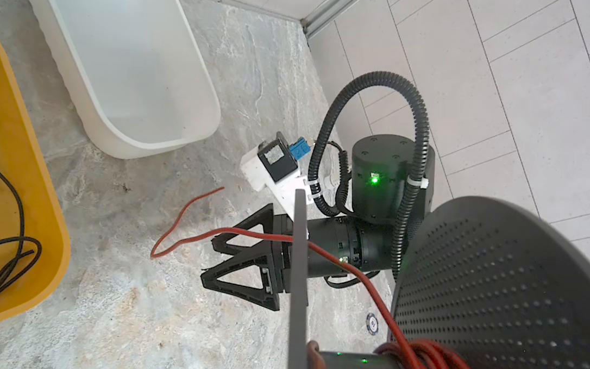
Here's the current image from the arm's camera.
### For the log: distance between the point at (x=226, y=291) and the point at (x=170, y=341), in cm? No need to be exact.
It's about 11 cm.

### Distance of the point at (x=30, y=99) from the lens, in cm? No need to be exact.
Around 38 cm.

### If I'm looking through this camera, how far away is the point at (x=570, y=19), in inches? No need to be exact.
I'd estimate 25 in.

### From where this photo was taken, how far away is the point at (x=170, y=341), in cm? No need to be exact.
40 cm, roughly.

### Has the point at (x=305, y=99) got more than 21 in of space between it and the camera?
Yes.

